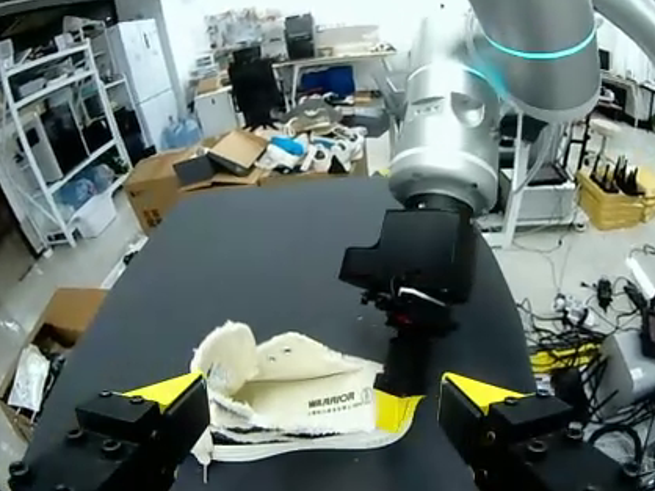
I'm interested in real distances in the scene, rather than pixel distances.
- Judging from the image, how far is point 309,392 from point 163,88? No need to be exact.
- My estimate is 4.5 m.
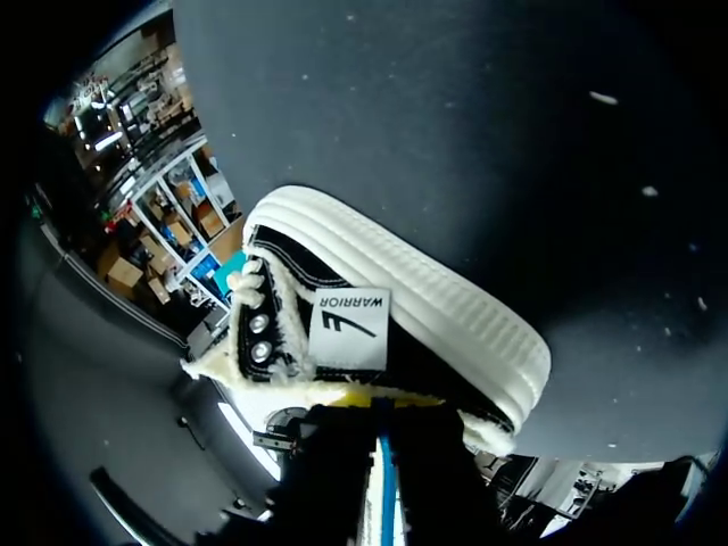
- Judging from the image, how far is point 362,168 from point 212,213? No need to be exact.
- My estimate is 2.8 m.
